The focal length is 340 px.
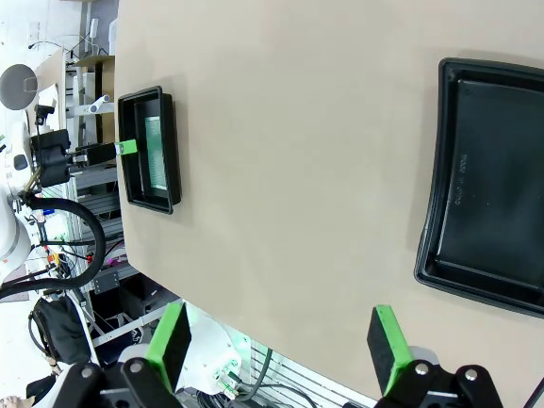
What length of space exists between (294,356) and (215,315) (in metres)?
0.160

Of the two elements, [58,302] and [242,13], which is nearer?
[242,13]

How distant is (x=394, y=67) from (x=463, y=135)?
0.287 feet

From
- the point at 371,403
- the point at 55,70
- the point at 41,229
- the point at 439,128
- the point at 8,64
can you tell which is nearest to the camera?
the point at 439,128

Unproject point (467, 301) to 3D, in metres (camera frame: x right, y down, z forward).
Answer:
(0.185, 0.091, 0.273)

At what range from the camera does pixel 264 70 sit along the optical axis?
0.370m

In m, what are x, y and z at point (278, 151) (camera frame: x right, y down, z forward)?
(0.007, -0.060, 0.381)

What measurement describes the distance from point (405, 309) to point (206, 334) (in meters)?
0.533

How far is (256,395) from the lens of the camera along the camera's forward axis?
0.721 m

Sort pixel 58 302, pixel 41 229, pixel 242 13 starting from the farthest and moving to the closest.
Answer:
pixel 58 302 → pixel 41 229 → pixel 242 13

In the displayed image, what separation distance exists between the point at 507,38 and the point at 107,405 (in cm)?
34.6

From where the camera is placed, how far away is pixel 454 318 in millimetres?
283

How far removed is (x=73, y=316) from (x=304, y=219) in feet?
5.312

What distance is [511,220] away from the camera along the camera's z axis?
236 millimetres

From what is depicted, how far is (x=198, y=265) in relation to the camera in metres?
0.525

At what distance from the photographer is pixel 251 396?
0.653 meters

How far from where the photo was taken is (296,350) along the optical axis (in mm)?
426

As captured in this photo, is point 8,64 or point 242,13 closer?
point 242,13

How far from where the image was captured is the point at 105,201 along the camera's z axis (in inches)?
78.87

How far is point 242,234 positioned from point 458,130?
0.295 metres

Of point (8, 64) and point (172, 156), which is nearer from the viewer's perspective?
point (172, 156)

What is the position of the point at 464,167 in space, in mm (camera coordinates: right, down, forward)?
(164, -33, 255)

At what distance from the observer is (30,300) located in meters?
2.268
